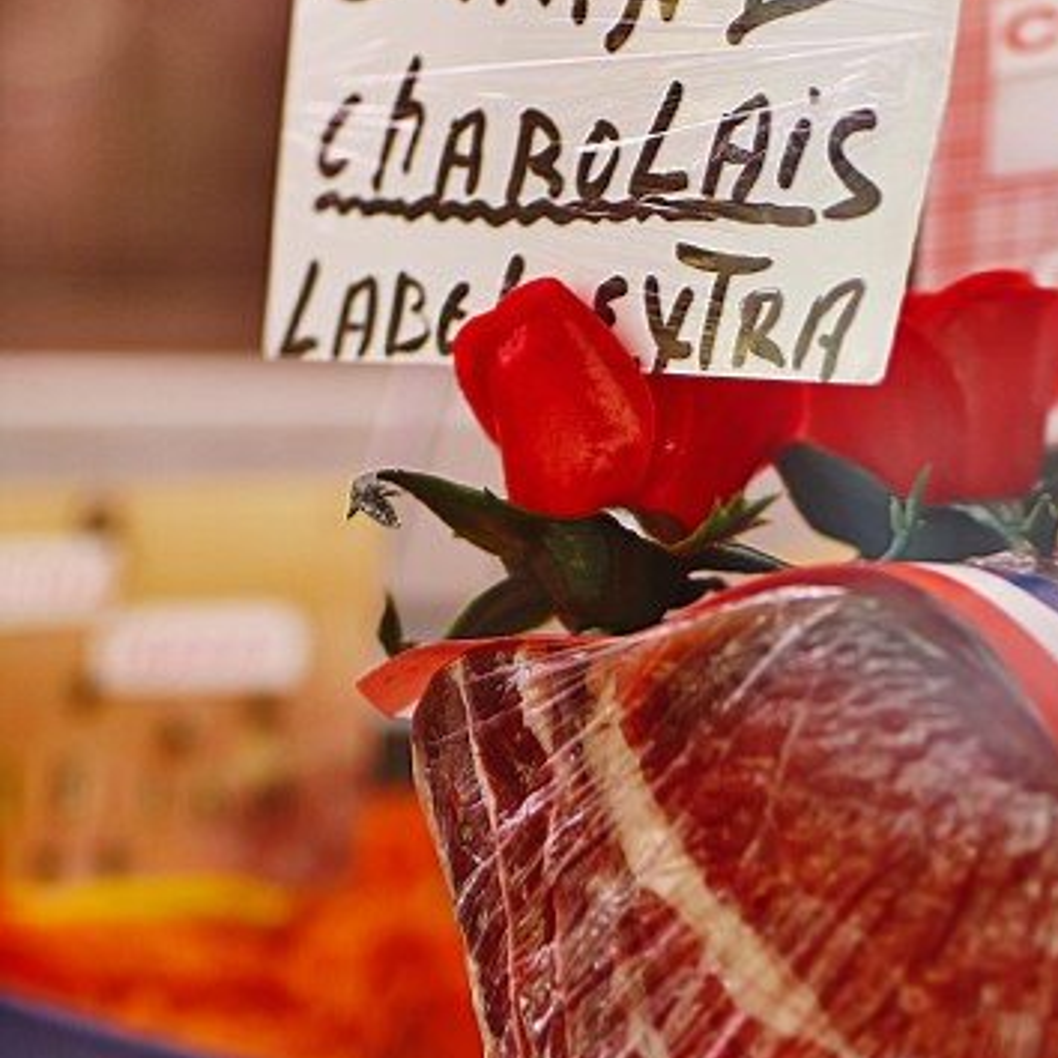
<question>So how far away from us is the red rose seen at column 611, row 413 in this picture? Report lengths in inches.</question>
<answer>33.6 in</answer>
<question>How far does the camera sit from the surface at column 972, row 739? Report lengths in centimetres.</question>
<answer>80.2 cm</answer>
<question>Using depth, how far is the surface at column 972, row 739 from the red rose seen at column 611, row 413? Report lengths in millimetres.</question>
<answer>89 mm</answer>
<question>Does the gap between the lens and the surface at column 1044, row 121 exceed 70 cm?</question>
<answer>yep</answer>
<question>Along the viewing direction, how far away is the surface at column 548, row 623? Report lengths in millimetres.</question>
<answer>864 mm</answer>
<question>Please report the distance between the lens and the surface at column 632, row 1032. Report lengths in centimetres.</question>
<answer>81.4 cm</answer>
